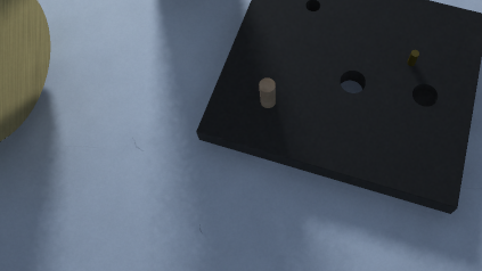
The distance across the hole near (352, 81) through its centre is 1.4 centimetres.
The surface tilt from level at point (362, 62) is 0°.
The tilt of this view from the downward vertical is 22°.
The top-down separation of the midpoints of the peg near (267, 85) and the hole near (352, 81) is 4.6 centimetres.
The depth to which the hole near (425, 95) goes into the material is 0.6 centimetres.
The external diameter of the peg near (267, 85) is 0.8 centimetres.
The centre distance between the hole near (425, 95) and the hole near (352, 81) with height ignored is 3.8 centimetres.
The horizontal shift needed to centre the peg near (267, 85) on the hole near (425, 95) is 8.3 centimetres.
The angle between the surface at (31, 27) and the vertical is 0°.
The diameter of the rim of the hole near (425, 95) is 1.3 centimetres.
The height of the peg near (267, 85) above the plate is 1.8 centimetres.
